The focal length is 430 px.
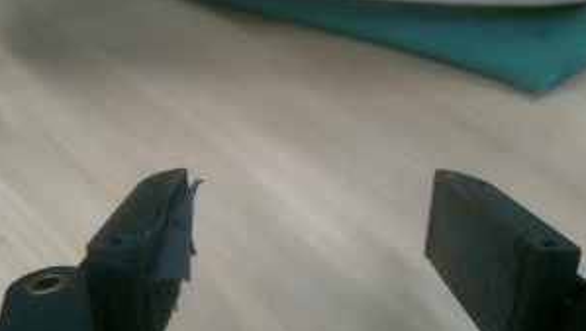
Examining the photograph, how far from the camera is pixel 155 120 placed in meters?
0.188

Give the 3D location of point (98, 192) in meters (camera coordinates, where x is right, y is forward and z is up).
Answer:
(-0.080, 0.171, -0.011)

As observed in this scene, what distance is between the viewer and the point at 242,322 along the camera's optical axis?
14.6cm

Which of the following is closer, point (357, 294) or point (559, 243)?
point (559, 243)

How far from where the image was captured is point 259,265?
0.153 m

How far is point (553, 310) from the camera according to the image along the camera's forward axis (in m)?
0.071

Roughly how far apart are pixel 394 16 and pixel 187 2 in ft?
0.351

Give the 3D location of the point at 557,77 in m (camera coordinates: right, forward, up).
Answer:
(0.110, 0.183, 0.037)

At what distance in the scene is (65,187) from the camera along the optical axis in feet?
0.566

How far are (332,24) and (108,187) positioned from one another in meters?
0.126

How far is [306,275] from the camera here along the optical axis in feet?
0.500

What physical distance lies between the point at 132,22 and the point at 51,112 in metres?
0.063

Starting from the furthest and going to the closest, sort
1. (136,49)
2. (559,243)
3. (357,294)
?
(136,49) → (357,294) → (559,243)

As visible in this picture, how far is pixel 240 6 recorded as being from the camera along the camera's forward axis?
21.5 cm

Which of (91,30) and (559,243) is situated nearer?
(559,243)

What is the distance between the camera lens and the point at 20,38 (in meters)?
0.217

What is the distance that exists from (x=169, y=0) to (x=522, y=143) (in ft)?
0.600

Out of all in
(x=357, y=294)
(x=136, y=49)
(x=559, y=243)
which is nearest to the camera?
(x=559, y=243)

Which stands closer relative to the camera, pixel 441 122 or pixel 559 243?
pixel 559 243

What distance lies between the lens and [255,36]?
20.9 cm

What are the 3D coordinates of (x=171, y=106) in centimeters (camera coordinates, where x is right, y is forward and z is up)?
(-5.6, 19.1, 2.7)

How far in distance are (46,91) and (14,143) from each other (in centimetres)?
3.1

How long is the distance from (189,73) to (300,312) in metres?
0.120
